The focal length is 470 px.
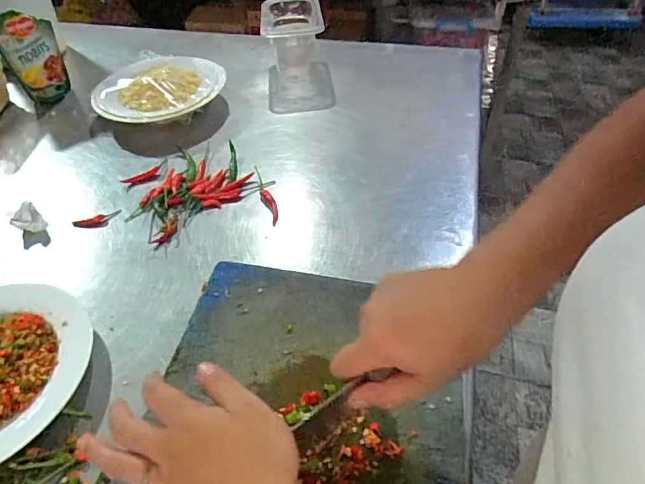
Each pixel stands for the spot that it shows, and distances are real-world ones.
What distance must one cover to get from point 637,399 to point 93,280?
0.48 metres

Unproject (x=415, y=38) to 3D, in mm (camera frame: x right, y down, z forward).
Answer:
(331, -739, 1684)

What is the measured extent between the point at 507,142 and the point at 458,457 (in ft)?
7.70

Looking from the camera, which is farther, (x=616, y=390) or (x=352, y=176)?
(x=352, y=176)

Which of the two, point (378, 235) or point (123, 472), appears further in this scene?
point (378, 235)

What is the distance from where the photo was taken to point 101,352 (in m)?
0.44

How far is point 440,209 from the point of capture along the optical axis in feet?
1.94

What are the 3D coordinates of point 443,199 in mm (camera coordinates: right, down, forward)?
(148, -56, 603)

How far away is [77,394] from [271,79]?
0.64 metres

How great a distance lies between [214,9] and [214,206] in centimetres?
170.4

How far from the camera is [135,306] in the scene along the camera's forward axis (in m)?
0.48

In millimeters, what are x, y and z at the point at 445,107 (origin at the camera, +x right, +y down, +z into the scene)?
(197, -222, 777)

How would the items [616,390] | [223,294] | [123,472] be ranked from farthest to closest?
[223,294] → [123,472] → [616,390]

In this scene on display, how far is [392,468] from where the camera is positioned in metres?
0.36

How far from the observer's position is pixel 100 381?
1.362ft

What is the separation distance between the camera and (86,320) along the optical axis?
45.5 cm

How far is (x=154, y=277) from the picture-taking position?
0.51m

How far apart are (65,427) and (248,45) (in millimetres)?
868

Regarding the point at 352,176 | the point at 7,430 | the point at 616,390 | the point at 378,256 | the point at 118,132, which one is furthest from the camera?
the point at 118,132

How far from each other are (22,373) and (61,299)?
9.0 centimetres

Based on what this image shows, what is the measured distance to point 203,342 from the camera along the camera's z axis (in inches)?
16.67

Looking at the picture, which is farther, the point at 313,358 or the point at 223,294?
the point at 223,294

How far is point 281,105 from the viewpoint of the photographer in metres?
0.79
